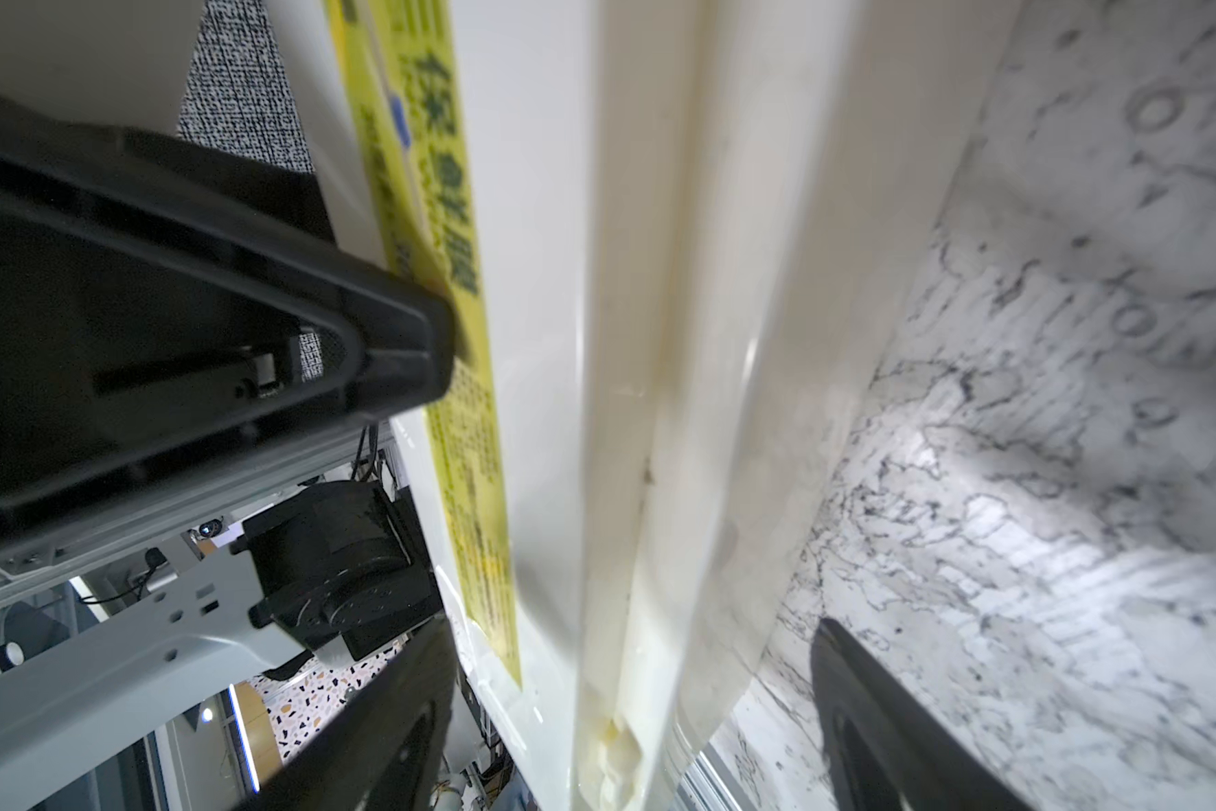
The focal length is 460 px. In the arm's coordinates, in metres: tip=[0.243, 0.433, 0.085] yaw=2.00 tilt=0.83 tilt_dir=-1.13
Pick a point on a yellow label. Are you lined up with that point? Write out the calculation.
Yellow label: at (388, 23)
Going straight down, the gripper lands at: (810, 500)
Gap right in the image: about -0.027 m
Gap up in the image: about 0.100 m
Image right, in the arm's axes = (cos(yaw), sin(yaw)) = (cos(2.00), sin(2.00)) = (-0.416, 0.909)
Image up, in the arm's axes = (-sin(yaw), cos(yaw)) = (-0.909, -0.416)
Move = gap right * image right + gap up * image up = -0.027 * (-0.416, 0.909) + 0.100 * (-0.909, -0.416) = (-0.080, -0.066) m
Goal = tip + move = (0.243, 0.433) + (-0.080, -0.066) = (0.163, 0.367) m
Distance to move = sqrt((-0.080)^2 + (-0.066)^2) = 0.104 m
Lined up (within 0.02 m)? 0.104 >= 0.02, so no
